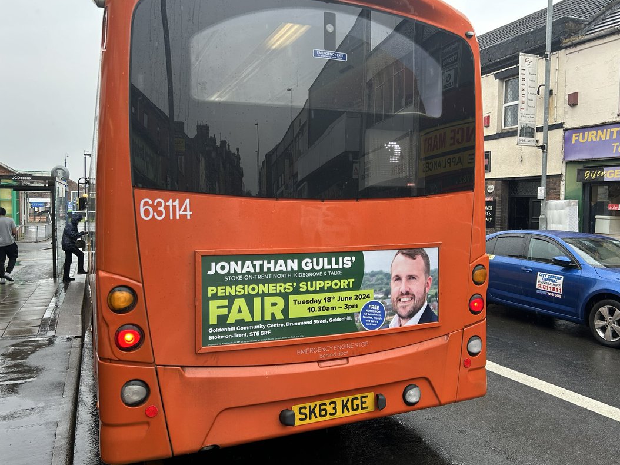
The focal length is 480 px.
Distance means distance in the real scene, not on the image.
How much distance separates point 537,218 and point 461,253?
1366 centimetres

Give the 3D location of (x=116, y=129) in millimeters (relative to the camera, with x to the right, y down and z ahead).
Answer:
(-1041, -553, 2620)

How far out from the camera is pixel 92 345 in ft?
20.9

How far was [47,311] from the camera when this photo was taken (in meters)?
8.45

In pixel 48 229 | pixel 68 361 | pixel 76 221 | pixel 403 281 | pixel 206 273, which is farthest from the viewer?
pixel 48 229

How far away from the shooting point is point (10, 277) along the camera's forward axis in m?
12.1

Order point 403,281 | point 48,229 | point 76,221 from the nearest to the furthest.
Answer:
point 403,281, point 76,221, point 48,229

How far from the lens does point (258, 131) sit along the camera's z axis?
2.86 metres

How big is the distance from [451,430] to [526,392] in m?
1.31

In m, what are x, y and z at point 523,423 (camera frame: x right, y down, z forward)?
(1.83, 1.64, 4.13)

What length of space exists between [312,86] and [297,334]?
152cm

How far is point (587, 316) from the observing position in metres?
6.74

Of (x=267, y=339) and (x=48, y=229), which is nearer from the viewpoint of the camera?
(x=267, y=339)

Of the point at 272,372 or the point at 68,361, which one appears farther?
the point at 68,361

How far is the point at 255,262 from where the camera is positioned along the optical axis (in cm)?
283

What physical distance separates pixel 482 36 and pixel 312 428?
71.1 feet

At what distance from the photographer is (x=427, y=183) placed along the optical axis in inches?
131

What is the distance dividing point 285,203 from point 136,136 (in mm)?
907

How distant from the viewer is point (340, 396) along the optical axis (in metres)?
3.07

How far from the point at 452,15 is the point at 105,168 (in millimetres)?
2513

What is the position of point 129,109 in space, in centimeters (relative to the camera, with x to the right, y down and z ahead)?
(-98, -67, 263)

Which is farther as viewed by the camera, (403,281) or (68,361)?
(68,361)

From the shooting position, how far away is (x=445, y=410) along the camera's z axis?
441 cm
